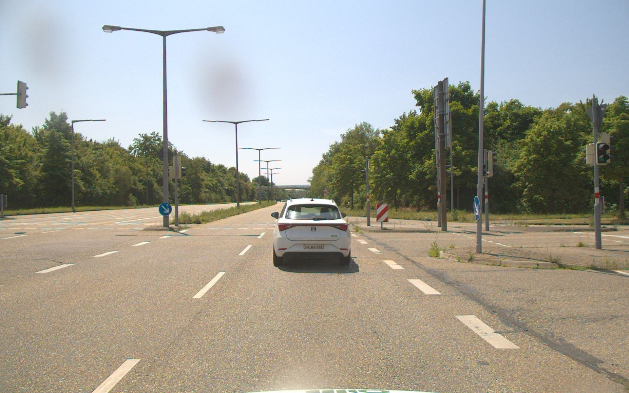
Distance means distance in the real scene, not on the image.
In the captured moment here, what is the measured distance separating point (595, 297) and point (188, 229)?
1933cm

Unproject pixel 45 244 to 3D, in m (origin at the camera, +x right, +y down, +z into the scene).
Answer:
(-8.72, 1.55, 16.85)

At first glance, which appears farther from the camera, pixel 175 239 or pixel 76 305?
pixel 175 239

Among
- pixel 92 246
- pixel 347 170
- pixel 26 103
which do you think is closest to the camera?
pixel 92 246

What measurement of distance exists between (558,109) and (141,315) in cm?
5087

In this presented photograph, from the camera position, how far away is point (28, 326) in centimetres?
606

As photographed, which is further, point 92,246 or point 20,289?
point 92,246

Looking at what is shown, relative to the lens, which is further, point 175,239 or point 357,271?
point 175,239

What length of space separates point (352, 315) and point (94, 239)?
47.4 ft

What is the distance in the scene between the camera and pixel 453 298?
309 inches

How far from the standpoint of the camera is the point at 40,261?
12337 mm

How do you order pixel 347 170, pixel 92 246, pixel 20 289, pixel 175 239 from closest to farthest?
pixel 20 289
pixel 92 246
pixel 175 239
pixel 347 170

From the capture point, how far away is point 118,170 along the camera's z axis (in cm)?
7618

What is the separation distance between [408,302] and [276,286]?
2465 mm

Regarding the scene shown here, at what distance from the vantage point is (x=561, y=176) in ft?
134

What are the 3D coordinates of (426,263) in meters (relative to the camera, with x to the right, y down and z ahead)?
(2.42, 1.52, 11.96)

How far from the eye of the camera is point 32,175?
5363 centimetres

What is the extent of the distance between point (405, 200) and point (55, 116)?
161 ft

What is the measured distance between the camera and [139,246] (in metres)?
16.2

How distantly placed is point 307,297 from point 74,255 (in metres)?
8.56

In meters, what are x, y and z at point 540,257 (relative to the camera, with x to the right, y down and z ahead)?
(5.05, 1.39, 12.10)

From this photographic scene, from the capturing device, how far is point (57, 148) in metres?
57.7

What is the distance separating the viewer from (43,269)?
36.0 ft
